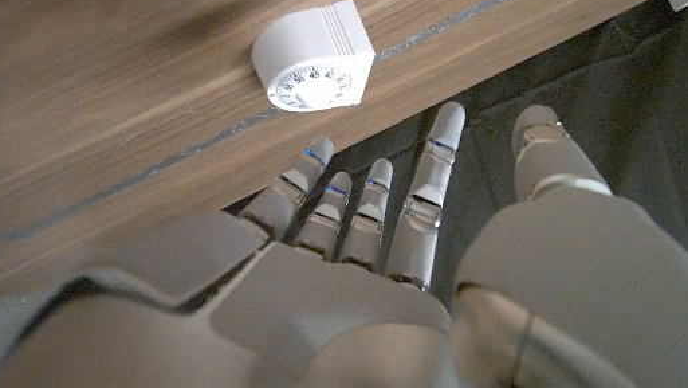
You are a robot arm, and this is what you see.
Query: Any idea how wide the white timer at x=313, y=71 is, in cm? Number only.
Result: 9.1
